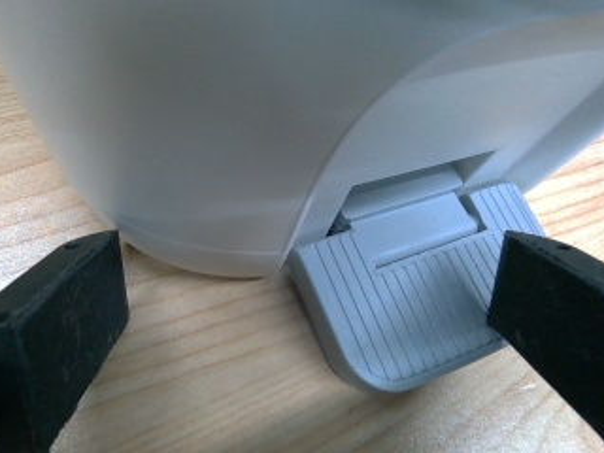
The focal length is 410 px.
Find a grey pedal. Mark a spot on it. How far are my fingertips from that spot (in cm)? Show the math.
Where the fingertips would meet: at (301, 253), depth ≈ 11.4 cm
Grey pedal: at (397, 310), depth ≈ 9.3 cm
Ahead = object depth - fingertip depth = 9.3 - 11.4 = -2.1 cm
Right of the fingertips ≈ 2.0 cm
Down from the fingertips ≈ 1.2 cm
Total distance = √(ahead² + right² + down²) = √((-2.1)² + 2.0² + 1.2²) = 3.1 cm
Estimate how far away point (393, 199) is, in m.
0.095
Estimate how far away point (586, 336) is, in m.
0.064
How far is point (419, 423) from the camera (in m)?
0.096
